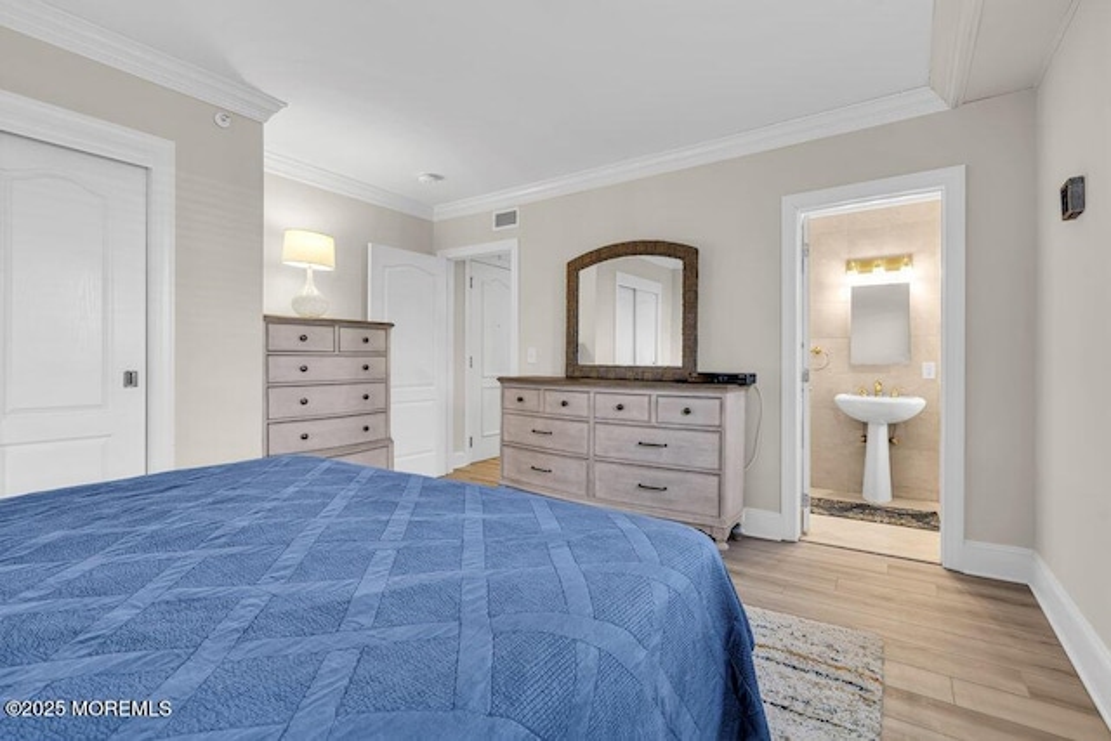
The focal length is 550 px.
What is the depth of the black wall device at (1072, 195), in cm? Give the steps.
Edge pixels: (1072, 176), (1072, 220)
Actual span ~ 16.4 cm
Span in pixels = 220 - 176 = 44 px
Distance = focal length * actual span / span in pixels = 550 * 16.4 / 44 = 205.0 cm
